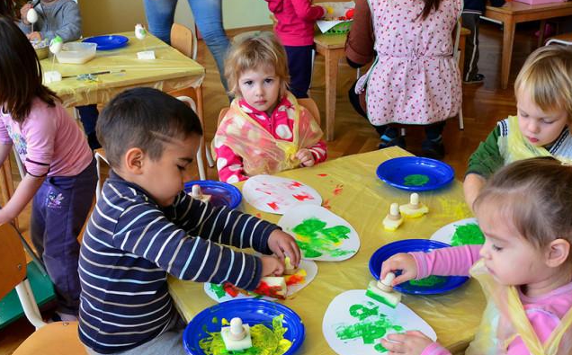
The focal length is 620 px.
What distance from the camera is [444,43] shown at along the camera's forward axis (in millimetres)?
3395

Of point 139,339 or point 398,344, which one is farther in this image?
point 139,339

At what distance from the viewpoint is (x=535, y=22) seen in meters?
6.79

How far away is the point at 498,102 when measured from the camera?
475 centimetres

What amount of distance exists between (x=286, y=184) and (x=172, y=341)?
587 millimetres

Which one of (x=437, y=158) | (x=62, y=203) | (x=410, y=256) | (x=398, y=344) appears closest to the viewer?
(x=398, y=344)

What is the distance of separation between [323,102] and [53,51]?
7.33 ft

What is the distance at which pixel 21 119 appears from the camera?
6.71 ft

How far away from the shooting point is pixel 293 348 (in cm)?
114

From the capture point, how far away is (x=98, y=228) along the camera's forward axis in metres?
1.37

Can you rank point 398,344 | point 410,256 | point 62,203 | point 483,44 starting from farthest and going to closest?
point 483,44 > point 62,203 > point 410,256 > point 398,344

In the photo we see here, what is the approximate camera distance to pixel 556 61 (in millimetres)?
1668

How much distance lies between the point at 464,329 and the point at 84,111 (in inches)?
118

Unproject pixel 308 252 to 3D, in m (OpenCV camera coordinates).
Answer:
(0.05, 0.18, 1.47)

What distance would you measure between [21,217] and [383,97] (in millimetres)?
2036

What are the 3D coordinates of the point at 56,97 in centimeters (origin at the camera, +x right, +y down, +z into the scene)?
(-81, -28, 220)

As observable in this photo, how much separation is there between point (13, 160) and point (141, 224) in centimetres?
293

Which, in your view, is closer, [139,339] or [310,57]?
[139,339]

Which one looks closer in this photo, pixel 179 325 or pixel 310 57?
pixel 179 325

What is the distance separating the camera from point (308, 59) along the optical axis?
4068 mm

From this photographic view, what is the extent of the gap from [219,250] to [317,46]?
2834 millimetres

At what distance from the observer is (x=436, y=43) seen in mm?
3371

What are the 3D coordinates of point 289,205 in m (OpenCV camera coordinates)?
(0.01, 0.08, 1.71)
